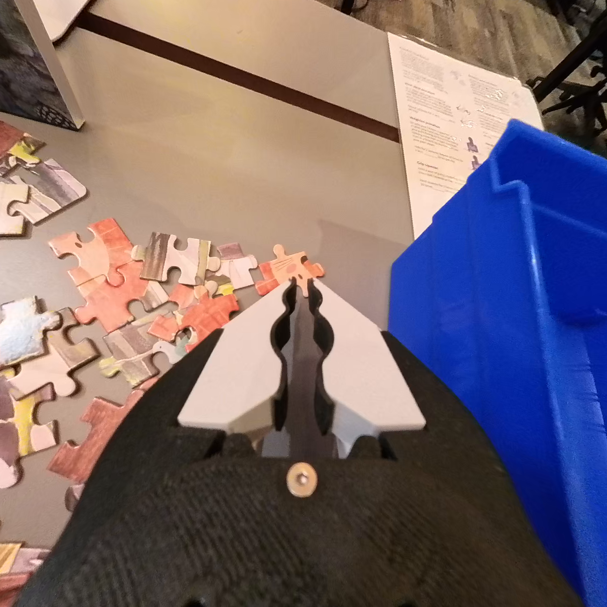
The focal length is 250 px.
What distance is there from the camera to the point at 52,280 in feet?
0.439

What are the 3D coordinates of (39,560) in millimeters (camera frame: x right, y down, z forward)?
(-105, 102, 101)

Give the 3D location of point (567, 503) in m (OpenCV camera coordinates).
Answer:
(0.062, 0.047, 0.060)

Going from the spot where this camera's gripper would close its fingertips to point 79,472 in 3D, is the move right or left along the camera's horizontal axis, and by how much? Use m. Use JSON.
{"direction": "left", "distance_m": 0.098}

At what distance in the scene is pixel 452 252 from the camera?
123 mm

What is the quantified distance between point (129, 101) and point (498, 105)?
398 millimetres

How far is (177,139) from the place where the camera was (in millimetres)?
181

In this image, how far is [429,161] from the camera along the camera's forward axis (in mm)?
244

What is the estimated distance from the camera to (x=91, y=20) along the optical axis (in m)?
0.195

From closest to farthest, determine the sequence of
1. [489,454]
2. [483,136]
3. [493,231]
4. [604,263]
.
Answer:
[489,454]
[493,231]
[604,263]
[483,136]

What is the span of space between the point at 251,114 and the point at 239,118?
0.036 feet

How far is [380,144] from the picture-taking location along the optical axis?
0.776 ft

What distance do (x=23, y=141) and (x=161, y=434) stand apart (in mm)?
205

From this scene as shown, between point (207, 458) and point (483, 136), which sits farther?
point (483, 136)

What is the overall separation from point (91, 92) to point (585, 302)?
1.278 feet

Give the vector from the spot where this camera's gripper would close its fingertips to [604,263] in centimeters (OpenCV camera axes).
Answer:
(18.7, -1.0, 0.6)

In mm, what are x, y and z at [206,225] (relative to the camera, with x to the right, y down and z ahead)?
(-64, -51, 166)

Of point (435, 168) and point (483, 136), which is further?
point (483, 136)

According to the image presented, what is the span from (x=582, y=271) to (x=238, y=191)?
237mm

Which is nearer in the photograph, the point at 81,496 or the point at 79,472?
the point at 81,496

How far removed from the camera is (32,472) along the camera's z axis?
10.9 centimetres

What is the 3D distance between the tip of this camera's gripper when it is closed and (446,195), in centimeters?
17.8

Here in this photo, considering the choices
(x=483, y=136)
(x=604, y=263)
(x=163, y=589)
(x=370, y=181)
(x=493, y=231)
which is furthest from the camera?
(x=483, y=136)

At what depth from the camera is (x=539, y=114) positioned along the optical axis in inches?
13.05

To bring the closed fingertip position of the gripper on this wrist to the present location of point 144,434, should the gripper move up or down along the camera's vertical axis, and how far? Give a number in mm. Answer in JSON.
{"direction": "down", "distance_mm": 46}

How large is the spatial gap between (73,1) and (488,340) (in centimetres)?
35.3

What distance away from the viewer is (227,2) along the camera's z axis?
0.244 m
